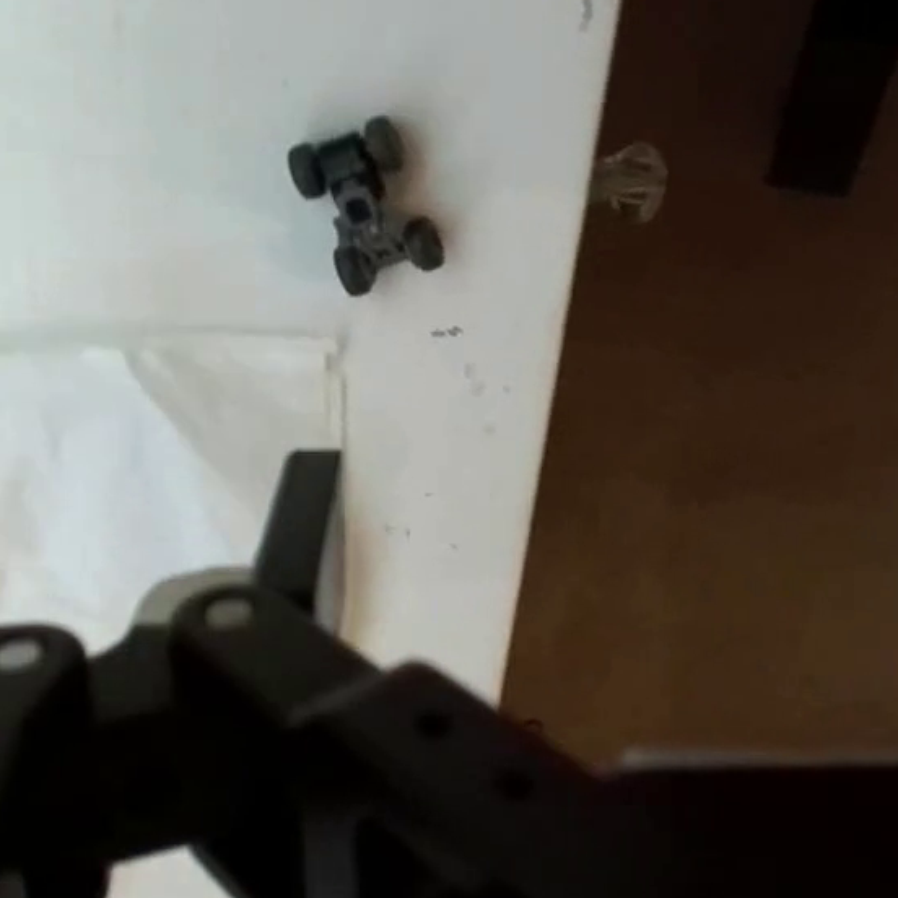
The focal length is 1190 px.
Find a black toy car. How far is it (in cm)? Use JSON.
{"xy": [340, 166], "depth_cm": 26.9}
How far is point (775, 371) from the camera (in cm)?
109.0
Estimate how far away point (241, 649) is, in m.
0.110
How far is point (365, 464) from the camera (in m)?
0.309
